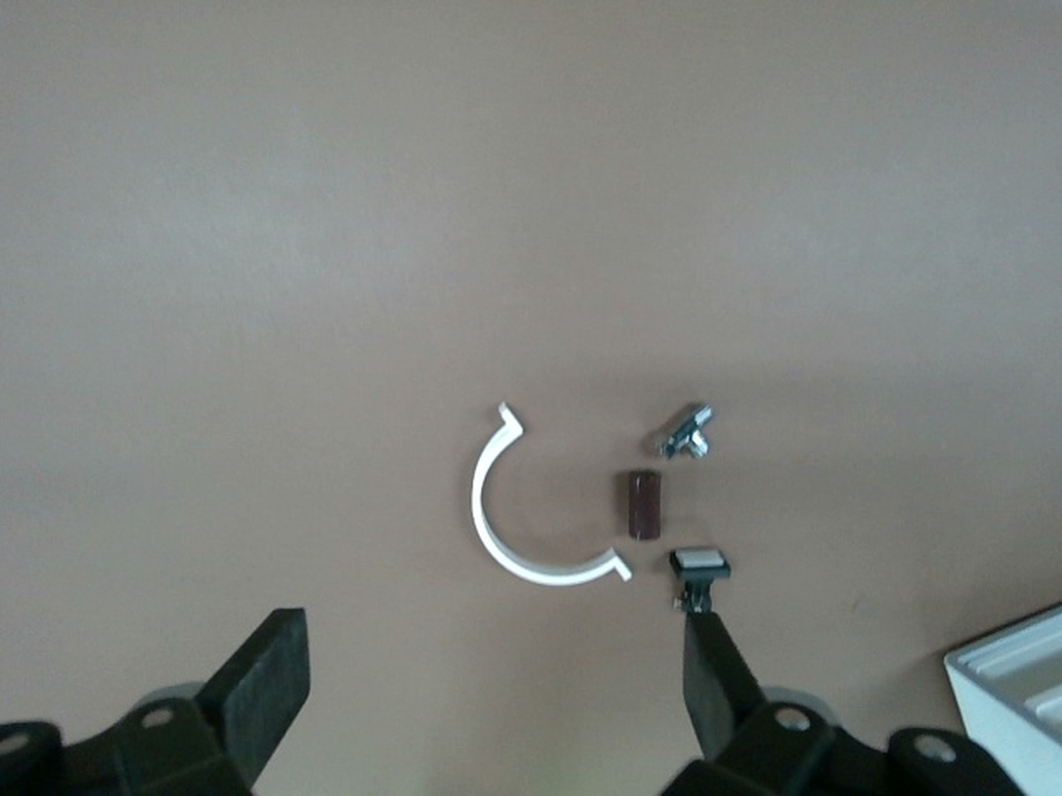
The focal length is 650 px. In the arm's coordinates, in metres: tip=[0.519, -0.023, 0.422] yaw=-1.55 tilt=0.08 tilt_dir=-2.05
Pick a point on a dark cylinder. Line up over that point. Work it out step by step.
Dark cylinder: at (643, 481)
Where the gripper would land: (492, 415)
Offset right in the picture: about 0.134 m
Offset up in the picture: about -0.061 m
Picture right, in the arm's axes = (cos(yaw), sin(yaw)) = (cos(-1.55), sin(-1.55)) = (0.021, -1.000)
Picture up, in the arm's axes = (-sin(yaw), cos(yaw)) = (1.000, 0.021)
Move = offset right * picture right + offset up * picture up = 0.134 * (0.021, -1.000) + (-0.061) * (1.000, 0.021) = (-0.058, -0.135) m
Target = tip + move = (0.519, -0.023) + (-0.058, -0.135) = (0.461, -0.158) m
Distance to move = sqrt((-0.058)^2 + (-0.135)^2) = 0.147 m
Lined up to begin with (within 0.02 m)? 0.147 >= 0.02, so no
